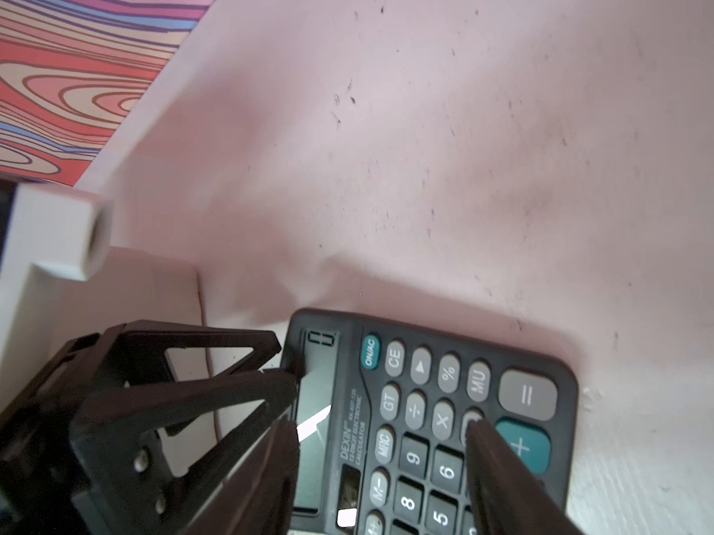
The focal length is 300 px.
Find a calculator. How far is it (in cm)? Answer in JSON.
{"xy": [397, 383], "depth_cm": 16.6}
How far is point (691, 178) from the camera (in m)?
0.119
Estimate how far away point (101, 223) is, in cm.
13.9
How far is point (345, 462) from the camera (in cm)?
17.4
